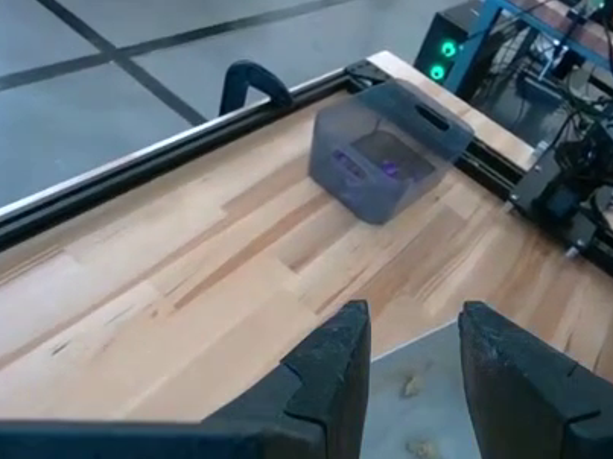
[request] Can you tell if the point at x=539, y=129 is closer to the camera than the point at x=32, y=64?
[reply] No.
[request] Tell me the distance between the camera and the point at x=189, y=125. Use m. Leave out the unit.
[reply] 1.97
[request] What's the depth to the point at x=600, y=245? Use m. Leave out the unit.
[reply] 0.63
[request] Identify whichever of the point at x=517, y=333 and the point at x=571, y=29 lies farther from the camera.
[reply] point at x=571, y=29
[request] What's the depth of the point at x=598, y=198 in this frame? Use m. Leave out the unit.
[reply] 0.69
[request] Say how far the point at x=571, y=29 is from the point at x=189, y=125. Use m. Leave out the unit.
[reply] 1.38
